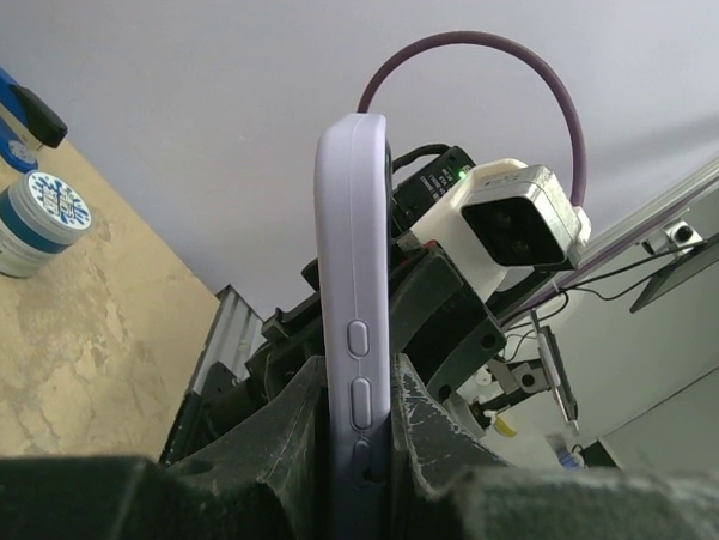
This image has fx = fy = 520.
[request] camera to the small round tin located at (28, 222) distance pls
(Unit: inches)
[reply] It's 16.5 in away.
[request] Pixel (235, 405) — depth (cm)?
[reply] Looks like 51.7 cm.
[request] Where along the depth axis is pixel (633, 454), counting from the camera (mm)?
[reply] About 2991 mm from the camera.
